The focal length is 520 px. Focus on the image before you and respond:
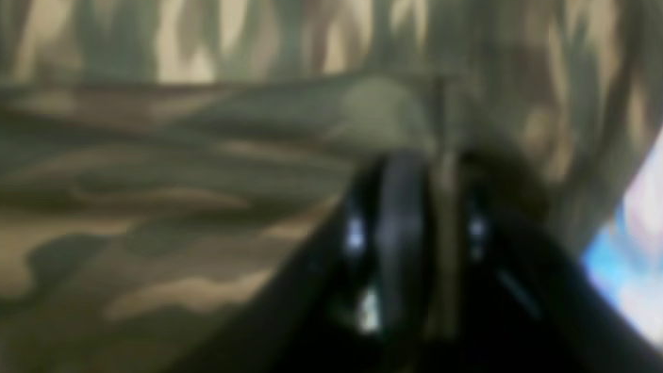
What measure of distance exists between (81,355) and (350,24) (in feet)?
0.56

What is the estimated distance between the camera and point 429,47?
24.2cm

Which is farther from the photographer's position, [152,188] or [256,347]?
[152,188]

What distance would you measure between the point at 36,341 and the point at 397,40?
0.605ft

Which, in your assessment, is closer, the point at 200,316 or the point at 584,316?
the point at 584,316

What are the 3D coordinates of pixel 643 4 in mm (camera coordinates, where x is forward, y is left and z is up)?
(250, -163, 96)

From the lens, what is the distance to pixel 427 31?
0.24 metres

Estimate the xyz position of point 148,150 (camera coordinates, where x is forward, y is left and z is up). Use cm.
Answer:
(21.3, 6.7, 1.3)

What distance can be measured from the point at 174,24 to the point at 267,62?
1.74 inches

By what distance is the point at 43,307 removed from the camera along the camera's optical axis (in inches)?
7.82

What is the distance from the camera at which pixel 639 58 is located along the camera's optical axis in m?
0.24

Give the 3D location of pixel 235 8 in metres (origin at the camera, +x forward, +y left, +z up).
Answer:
(0.247, 0.041, 0.079)

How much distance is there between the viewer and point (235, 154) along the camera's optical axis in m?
0.21

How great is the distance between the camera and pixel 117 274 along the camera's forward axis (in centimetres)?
20.0

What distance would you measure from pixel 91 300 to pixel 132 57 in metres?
0.10

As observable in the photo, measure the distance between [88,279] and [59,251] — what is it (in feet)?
0.04

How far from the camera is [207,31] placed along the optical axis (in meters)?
0.24

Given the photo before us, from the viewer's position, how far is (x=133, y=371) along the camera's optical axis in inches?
7.50

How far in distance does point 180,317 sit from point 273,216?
4.8 cm

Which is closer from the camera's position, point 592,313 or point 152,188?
point 592,313

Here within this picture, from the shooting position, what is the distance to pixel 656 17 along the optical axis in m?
0.25
